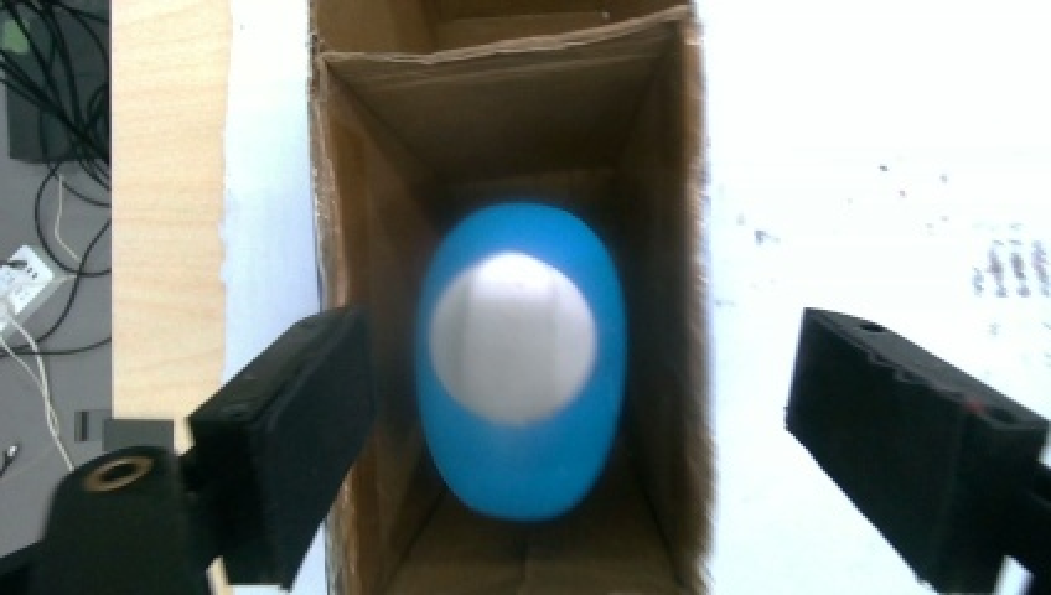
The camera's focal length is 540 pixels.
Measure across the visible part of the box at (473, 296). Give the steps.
True size ≈ 9.4 cm
Edge pixels: (325, 300), (702, 291)
Size in the image = √((702 − 325)² + (300 − 291)²) = 377 px
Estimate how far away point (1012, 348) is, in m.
0.283
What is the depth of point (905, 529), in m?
0.073
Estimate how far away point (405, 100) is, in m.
0.161
